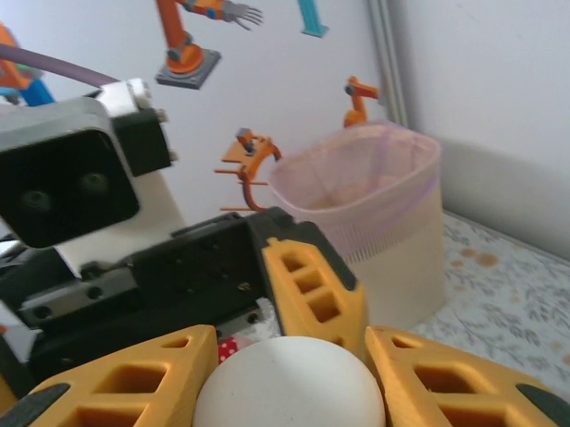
**From this vantage point, how far off is the surface at (181, 320)?**
0.166 m.

**What's the distance from my viewpoint to the surface at (203, 306)?**
0.168 m.

**Need depth of the surface at (216, 413) from the camera.**
0.071 m.

**what depth is the surface at (415, 297) at**
0.604 m.

**Can you estimate how far the surface at (178, 64) is from the surface at (203, 306)?**
0.586 m.

**Range to the surface at (178, 64)?**
0.643 m.

**Length of the straight line joining the surface at (216, 413) and the surface at (517, 312)?**
0.669 m.

